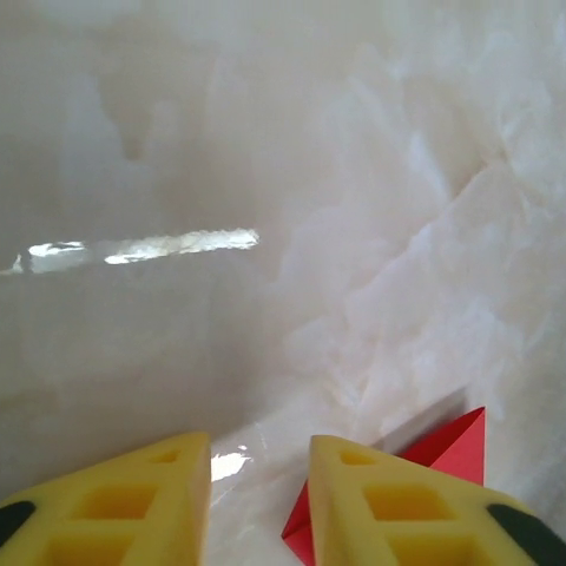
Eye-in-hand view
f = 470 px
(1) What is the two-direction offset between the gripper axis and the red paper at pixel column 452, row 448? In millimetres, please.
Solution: right by 56; down by 30
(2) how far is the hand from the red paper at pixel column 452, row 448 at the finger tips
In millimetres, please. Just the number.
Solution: 71
